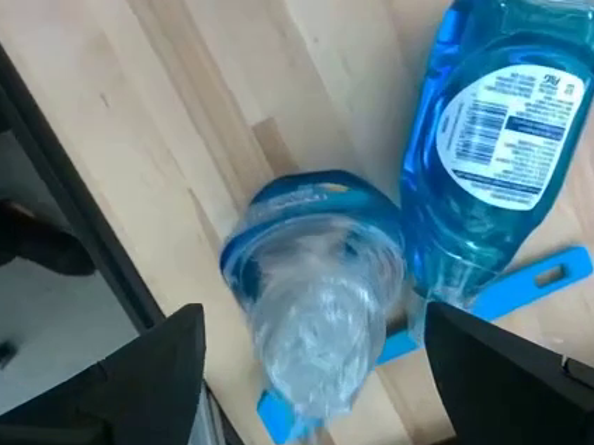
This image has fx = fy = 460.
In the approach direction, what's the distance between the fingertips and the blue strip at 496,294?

5.1 inches

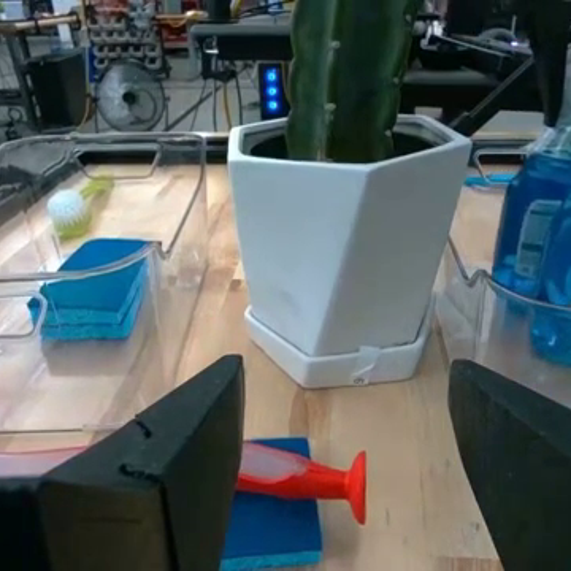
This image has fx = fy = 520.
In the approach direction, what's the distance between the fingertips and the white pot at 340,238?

6.5 inches

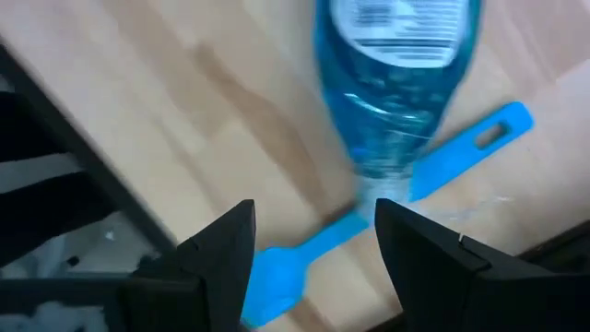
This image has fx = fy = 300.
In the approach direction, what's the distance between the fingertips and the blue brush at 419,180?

2.6 inches

